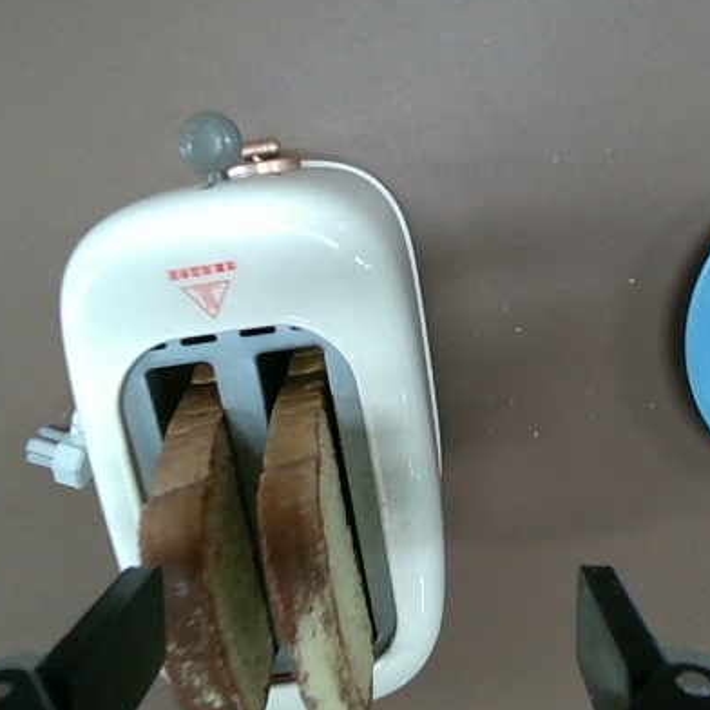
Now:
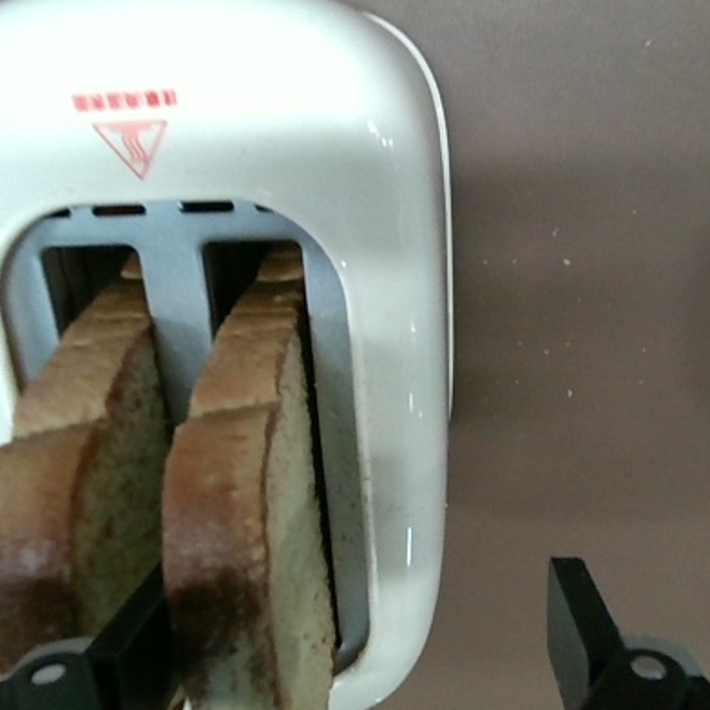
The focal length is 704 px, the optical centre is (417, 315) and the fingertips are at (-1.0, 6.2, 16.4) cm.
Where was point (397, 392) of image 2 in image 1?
[397, 440]
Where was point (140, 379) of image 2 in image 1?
[222, 452]
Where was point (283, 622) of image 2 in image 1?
[339, 596]
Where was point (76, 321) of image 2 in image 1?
[174, 417]
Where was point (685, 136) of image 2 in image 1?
[595, 223]
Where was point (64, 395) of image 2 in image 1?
[181, 466]
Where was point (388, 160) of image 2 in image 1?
[374, 285]
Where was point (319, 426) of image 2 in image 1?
[346, 471]
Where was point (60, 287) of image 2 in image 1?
[158, 395]
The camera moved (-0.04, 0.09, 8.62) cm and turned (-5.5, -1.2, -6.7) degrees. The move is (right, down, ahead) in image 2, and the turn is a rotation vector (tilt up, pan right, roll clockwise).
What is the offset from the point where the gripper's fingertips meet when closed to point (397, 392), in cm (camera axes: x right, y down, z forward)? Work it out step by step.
Same point in image 1: (397, 440)
Lens distortion: small
Corrected for the turn = (397, 440) rotated by (5.5, 1.2, 6.7) degrees = (402, 369)
Shift in y = 369 - 392 = -23 px
Pixels from centre = 369 - 315 = 54 px
Depth = (focal length * move down - pixels from centre * move ahead) / shift = (704 * 0.09 - 54 * 8.62) / (-23) = (63.36 - 465.48) / (-23) = -402.12 / (-23) = 17.5 cm
Right of the camera = (x - centre x) * depth / focal length = (397 - 417) * 17.5 / 704 = -0.5 cm
Down from the camera = (y - centre y) * depth / focal length = (392 - 315) * 17.5 / 704 = 1.9 cm
From the fingertips = (right, down, depth) - fingertips = (-0.5, 1.9, 17.5) - (-1.0, 6.2, 16.4) = (0.5, -4.3, 1.1) cm
Between the fingers? no
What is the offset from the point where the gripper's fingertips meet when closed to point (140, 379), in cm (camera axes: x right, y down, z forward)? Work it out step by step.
Same point in image 1: (222, 452)
Lens distortion: small
Corrected for the turn = (222, 452) rotated by (5.5, 1.2, 6.7) degrees = (230, 360)
Shift in x = 230 - 140 = 90 px
Pixels from centre = 230 - 417 = -187 px
Depth = (focal length * move right - pixels from centre * move ahead) / shift = (704 * (-0.04) - (-187) * 8.62) / 90 = (-28.16 - (-1611.94)) / 90 = 1583.78 / 90 = 17.6 cm
Right of the camera = (x - centre x) * depth / focal length = (140 - 417) * 17.6 / 704 = -6.9 cm
Down from the camera = (y - centre y) * depth / focal length = (379 - 315) * 17.6 / 704 = 1.6 cm
From the fingertips = (right, down, depth) - fingertips = (-6.9, 1.6, 17.6) - (-1.0, 6.2, 16.4) = (-5.9, -4.6, 1.2) cm
Between the fingers? no
